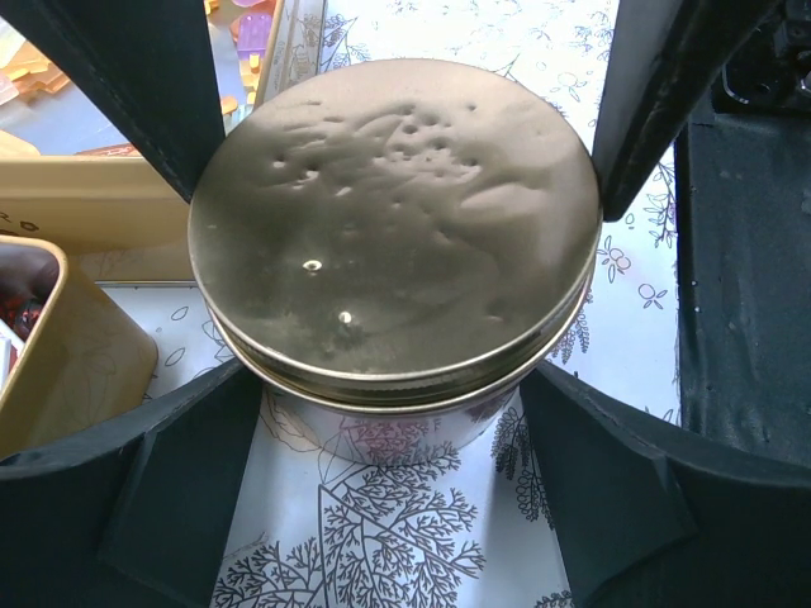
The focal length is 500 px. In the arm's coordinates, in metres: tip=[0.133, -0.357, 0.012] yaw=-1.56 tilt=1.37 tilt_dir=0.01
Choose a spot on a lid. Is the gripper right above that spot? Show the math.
Lid: at (395, 221)
Going straight down, the gripper lands at: (391, 368)
Error right in the image ≈ 0.000 m
Error up in the image ≈ 0.004 m
Image right, in the arm's axes = (cos(yaw), sin(yaw)) = (cos(-1.56), sin(-1.56)) = (0.011, -1.000)
Image up, in the arm's axes = (-sin(yaw), cos(yaw)) = (1.000, 0.011)
Move = error right * image right + error up * image up = 0.000 * (0.011, -1.000) + 0.004 * (1.000, 0.011) = (0.004, 0.000) m
Goal = tip + move = (0.133, -0.357) + (0.004, 0.000) = (0.137, -0.357) m
Distance to move = sqrt(0.004^2 + 0.000^2) = 0.004 m
Lined up (within 0.02 m)? 0.004 < 0.02, so yes
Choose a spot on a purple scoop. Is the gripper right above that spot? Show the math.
Purple scoop: at (255, 25)
Going straight down, the gripper lands at: (391, 368)
Error right in the image ≈ -0.060 m
Error up in the image ≈ 0.154 m
Image right, in the arm's axes = (cos(yaw), sin(yaw)) = (cos(-1.56), sin(-1.56)) = (0.011, -1.000)
Image up, in the arm's axes = (-sin(yaw), cos(yaw)) = (1.000, 0.011)
Move = error right * image right + error up * image up = -0.060 * (0.011, -1.000) + 0.154 * (1.000, 0.011) = (0.153, 0.062) m
Goal = tip + move = (0.133, -0.357) + (0.153, 0.062) = (0.286, -0.295) m
Distance to move = sqrt(0.153^2 + 0.062^2) = 0.165 m
Lined up (within 0.02 m)? 0.165 >= 0.02, so no
